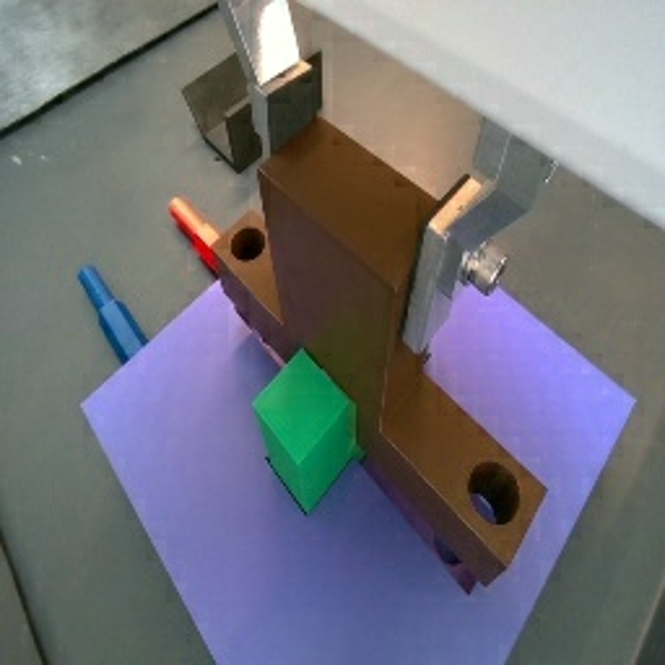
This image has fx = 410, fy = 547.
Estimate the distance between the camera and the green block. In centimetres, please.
Estimated at 17.3 cm.
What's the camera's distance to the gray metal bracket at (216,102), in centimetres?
43.0 cm or so.
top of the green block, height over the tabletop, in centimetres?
It reaches 10.7 cm.
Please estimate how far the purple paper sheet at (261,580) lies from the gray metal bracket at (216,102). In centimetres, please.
Looks like 37.1 cm.
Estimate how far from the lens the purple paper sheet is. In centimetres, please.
The depth is 19.6 cm.
